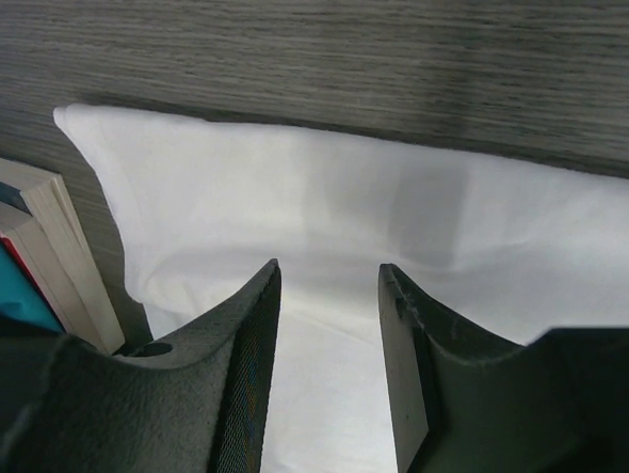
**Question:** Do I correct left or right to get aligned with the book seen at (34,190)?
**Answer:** I'd say left.

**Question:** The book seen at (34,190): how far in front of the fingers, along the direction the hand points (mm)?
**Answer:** I'd say 79 mm.

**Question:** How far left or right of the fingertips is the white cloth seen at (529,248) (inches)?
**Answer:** About 2.6 in right, I think.

